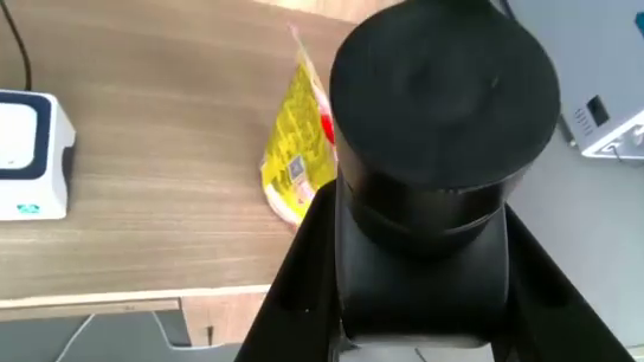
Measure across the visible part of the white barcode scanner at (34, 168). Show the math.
Real span ≈ 12.8 cm
Endpoints: (34, 92), (34, 219)
Apparent span = 219 - 92 = 127 px
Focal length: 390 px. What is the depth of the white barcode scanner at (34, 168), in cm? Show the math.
Depth = focal length × real span / apparent span = 390 × 12.8 / 127 = 39.3 cm
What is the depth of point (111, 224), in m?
0.42
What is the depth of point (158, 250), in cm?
42.9
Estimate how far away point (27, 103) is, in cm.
38.1
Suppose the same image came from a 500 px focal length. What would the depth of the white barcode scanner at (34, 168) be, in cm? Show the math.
Depth = focal length × real span / apparent span = 500 × 12.8 / 127 = 50.4 cm
